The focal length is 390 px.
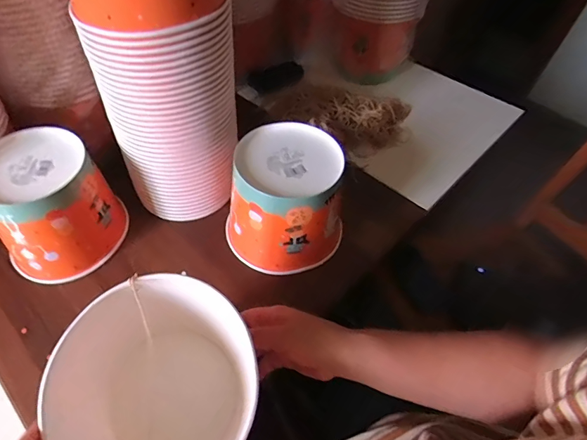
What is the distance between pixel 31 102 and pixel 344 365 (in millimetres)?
502

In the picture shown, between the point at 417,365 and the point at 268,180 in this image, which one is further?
the point at 268,180

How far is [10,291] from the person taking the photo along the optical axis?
1.559ft

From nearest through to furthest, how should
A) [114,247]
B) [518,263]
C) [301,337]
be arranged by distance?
[301,337], [114,247], [518,263]

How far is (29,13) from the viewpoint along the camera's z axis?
42.1 centimetres

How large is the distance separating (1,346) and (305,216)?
389 mm

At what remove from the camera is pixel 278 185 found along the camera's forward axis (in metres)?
0.453

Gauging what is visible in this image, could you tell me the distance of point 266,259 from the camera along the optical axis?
1.674 ft

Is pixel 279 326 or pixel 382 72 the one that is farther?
pixel 382 72

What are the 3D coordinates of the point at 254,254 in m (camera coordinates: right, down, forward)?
(-0.053, 0.046, 0.513)

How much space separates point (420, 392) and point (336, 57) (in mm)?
633

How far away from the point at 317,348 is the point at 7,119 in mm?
484

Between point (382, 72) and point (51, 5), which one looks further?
point (382, 72)

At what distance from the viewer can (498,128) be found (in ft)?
2.753

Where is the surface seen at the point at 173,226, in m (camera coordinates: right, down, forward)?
(-0.175, 0.010, 0.556)

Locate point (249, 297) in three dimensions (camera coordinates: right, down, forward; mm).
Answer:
(-60, 103, 517)

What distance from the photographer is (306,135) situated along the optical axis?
19.68 inches

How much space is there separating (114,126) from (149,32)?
15.7cm

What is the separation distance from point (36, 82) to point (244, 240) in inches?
13.18

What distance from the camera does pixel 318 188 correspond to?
45.0cm

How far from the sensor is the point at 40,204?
16.07 inches

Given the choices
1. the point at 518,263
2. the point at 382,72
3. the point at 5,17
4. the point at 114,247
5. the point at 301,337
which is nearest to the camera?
the point at 301,337

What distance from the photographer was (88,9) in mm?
344
